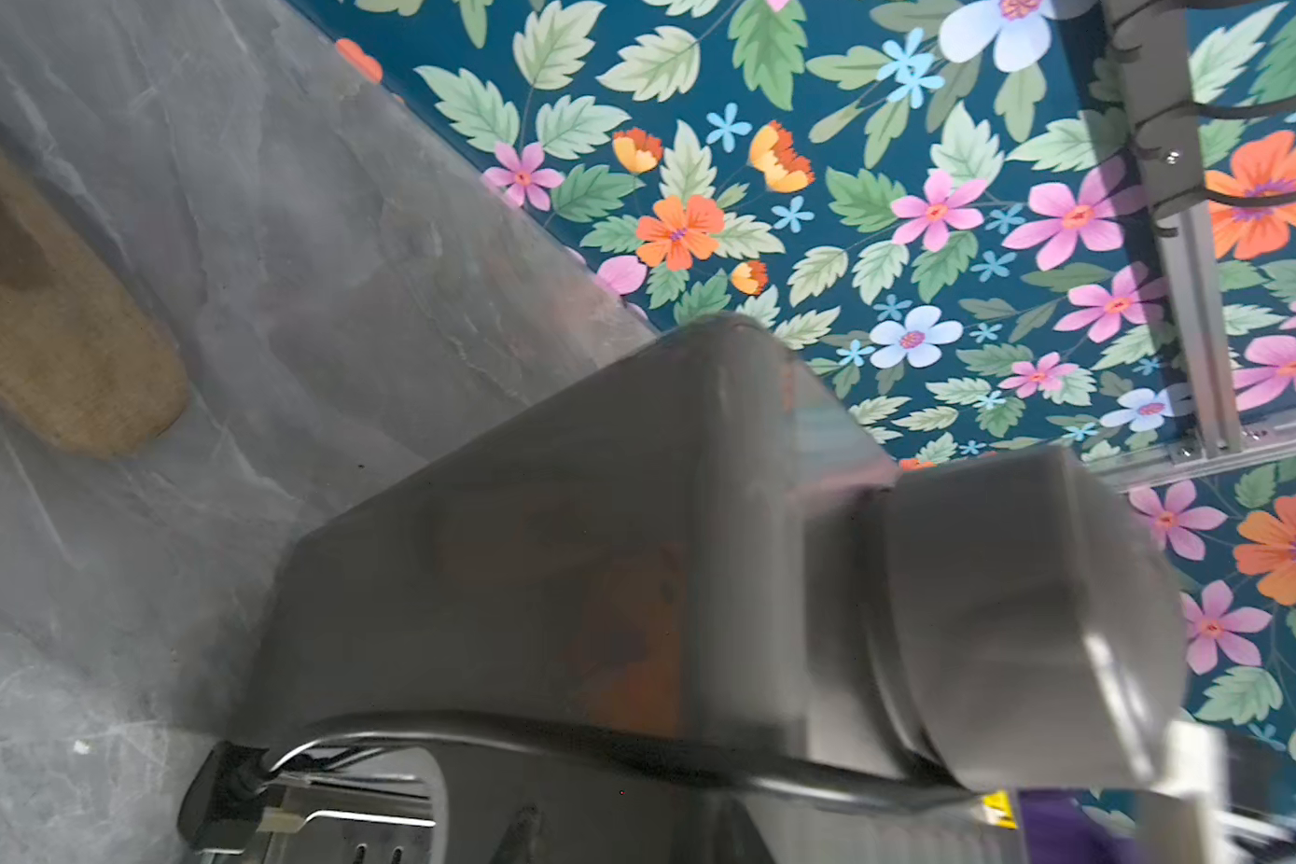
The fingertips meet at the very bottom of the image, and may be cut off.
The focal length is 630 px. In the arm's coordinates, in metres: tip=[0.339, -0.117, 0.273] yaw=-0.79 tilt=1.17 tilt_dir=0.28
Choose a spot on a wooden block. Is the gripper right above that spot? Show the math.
Wooden block: at (115, 387)
Where the gripper would land: (153, 825)
Error right in the picture ≈ -0.066 m
Error up in the picture ≈ 0.146 m
Picture right, in the arm's axes = (cos(yaw), sin(yaw)) = (cos(-0.79), sin(-0.79)) = (0.704, -0.710)
Picture up, in the arm's axes = (-sin(yaw), cos(yaw)) = (0.710, 0.704)
Move = error right · picture right + error up · picture up = -0.066 · (0.704, -0.710) + 0.146 · (0.710, 0.704) = (0.057, 0.150) m
Goal = tip + move = (0.339, -0.117) + (0.057, 0.150) = (0.396, 0.033) m
Length of the move = √(0.057² + 0.150²) = 0.160 m
Lined up (within 0.02 m)? 0.160 ≥ 0.02, so no
